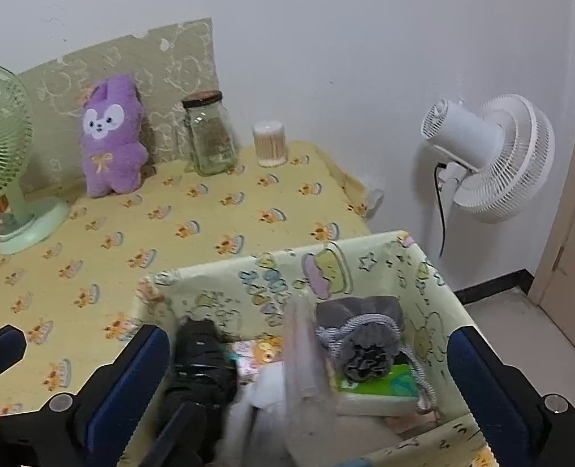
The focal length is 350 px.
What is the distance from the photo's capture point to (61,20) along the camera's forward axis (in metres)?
0.488

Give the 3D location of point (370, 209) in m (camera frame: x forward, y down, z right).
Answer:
(0.845, -0.059, 0.204)

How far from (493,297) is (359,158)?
0.897 m

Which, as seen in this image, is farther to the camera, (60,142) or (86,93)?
(60,142)

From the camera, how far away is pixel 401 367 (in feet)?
0.677

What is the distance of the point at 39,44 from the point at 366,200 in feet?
2.724

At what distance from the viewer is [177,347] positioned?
217 millimetres

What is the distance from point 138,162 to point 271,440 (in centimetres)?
53.5

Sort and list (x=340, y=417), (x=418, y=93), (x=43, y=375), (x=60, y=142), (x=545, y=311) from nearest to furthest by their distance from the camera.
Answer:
(x=340, y=417), (x=43, y=375), (x=60, y=142), (x=418, y=93), (x=545, y=311)

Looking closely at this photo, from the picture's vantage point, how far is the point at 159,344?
105 mm

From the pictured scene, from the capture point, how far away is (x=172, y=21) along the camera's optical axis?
0.552m

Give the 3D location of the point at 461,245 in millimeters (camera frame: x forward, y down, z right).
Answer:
(1002, 39, 545)

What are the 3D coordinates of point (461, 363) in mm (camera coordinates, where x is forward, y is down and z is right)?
(95, 42, 55)

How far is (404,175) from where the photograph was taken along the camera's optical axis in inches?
32.58

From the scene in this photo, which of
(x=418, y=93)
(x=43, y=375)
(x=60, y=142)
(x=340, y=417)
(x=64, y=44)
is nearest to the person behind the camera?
(x=340, y=417)

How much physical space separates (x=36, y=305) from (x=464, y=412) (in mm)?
473

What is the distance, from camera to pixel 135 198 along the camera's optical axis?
572 mm

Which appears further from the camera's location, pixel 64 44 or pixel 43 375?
pixel 64 44

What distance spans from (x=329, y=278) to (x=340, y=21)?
1.927ft

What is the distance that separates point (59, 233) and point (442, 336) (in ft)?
1.905

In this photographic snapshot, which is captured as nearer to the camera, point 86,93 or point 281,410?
point 281,410

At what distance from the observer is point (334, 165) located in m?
0.755

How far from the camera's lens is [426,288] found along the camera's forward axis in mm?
210
